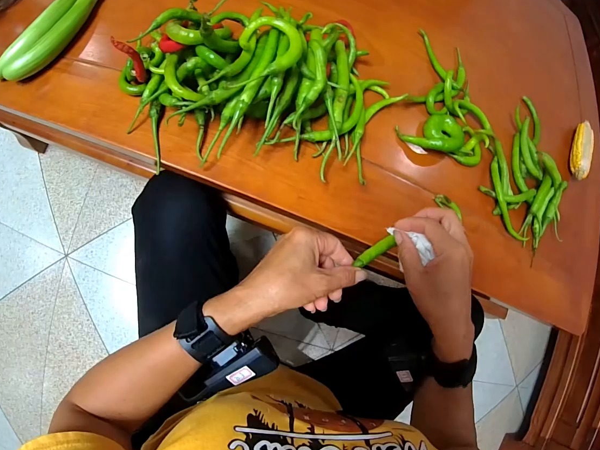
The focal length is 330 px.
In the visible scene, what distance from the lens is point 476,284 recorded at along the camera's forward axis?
371 millimetres

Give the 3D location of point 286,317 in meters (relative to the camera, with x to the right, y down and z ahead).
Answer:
(-0.036, 0.248, 0.869)

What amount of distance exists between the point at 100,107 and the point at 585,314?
2.598 ft

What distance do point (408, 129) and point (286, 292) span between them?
0.798 feet

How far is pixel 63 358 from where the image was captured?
719 mm

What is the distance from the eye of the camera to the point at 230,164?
32.9 centimetres

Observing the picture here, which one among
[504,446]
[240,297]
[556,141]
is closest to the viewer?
[240,297]

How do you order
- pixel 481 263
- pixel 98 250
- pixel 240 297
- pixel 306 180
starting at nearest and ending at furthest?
pixel 240 297
pixel 306 180
pixel 481 263
pixel 98 250

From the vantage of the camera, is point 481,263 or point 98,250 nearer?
point 481,263

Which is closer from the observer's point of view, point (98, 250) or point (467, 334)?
point (467, 334)

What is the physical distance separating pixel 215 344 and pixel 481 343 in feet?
3.569

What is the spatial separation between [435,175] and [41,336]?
1.049 m

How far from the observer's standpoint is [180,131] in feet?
1.057

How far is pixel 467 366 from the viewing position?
0.281 metres

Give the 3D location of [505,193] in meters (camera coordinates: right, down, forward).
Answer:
(0.268, -0.045, 0.375)

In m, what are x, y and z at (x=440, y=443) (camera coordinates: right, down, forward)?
(0.156, 0.241, 0.287)

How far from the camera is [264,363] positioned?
276 millimetres

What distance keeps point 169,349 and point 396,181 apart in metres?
0.286

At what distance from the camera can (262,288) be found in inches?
10.35

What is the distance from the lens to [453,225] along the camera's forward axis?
11.82 inches

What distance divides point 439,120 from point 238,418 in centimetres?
37.0

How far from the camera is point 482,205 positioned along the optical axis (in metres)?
0.385

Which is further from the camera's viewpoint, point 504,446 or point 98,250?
point 504,446
